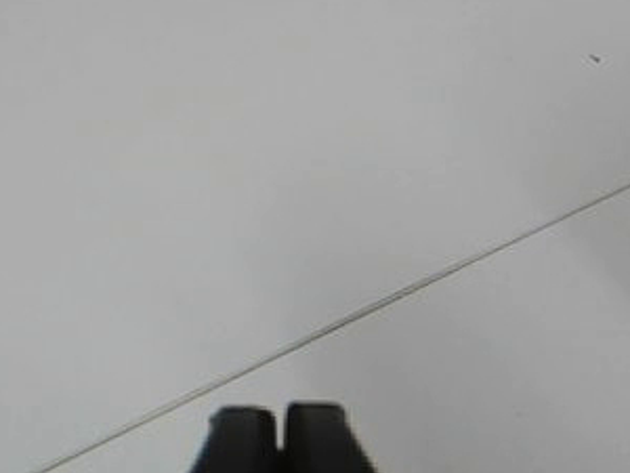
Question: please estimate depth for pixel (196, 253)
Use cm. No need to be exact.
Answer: 61cm

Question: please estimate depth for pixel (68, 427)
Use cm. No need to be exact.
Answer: 54cm

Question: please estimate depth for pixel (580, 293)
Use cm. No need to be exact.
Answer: 54cm

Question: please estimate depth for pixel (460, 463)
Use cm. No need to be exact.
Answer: 49cm

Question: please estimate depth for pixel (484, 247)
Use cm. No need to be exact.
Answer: 57cm

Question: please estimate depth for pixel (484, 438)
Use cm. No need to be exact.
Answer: 50cm

